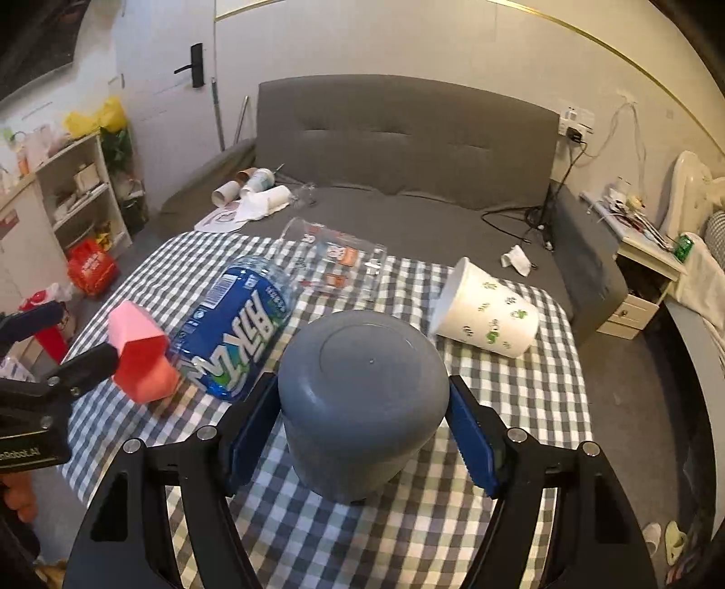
<question>What distance is the point at (194, 388) from the camera at?</question>
<answer>about 20.3 centimeters</answer>
<question>What distance is the point at (370, 190) from the camera at?</question>
<answer>about 96.6 centimeters</answer>
<question>What distance is the point at (553, 434) from the camera at?</question>
<answer>about 17.8 centimeters</answer>
